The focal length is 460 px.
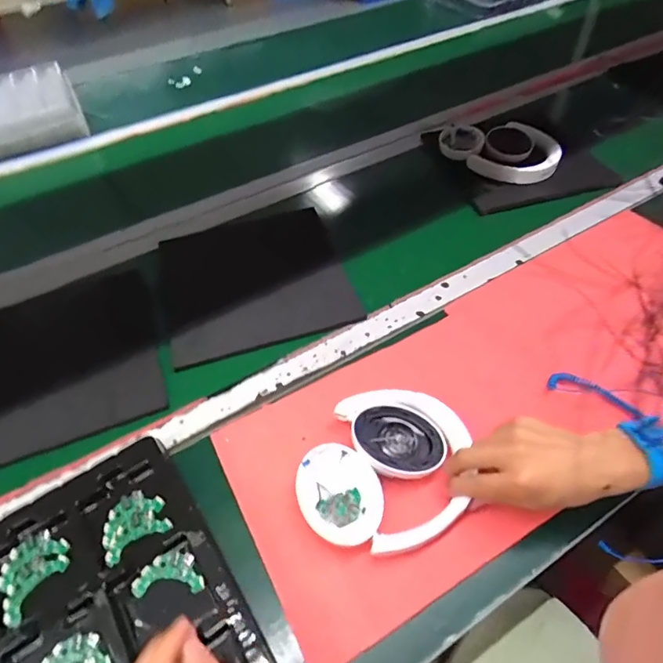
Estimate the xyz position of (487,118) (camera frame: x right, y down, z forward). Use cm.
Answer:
(33.6, -46.0, 100.2)

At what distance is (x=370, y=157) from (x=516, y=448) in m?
0.672

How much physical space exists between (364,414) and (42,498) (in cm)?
33.1

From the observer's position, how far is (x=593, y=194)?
2.565ft

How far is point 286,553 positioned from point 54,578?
0.212 metres

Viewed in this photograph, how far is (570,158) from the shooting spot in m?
0.825

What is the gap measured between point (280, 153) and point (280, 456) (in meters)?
0.903

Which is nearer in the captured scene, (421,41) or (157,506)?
(157,506)

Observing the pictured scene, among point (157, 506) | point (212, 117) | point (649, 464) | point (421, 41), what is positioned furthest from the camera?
point (421, 41)

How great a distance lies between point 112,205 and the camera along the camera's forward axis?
110.7 cm

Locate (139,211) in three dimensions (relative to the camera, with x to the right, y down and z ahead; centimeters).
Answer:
(-47.7, -29.6, 114.9)

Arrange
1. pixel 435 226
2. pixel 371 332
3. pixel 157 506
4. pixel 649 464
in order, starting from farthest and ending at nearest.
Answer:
pixel 435 226 > pixel 371 332 > pixel 157 506 > pixel 649 464

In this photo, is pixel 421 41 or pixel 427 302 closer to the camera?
pixel 427 302

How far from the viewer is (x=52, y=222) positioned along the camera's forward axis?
1061 millimetres

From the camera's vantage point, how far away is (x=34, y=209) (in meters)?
1.023

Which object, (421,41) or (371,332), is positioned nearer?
(371,332)

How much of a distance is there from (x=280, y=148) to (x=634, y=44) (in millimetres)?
884

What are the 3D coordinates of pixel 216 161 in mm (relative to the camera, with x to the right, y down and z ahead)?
(-283, -419, 1142)

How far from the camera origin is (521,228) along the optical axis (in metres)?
0.772

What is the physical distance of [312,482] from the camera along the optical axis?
0.456 metres

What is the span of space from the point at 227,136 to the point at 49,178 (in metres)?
0.393

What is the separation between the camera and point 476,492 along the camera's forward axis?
429 mm

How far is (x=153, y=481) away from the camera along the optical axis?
47.3 centimetres
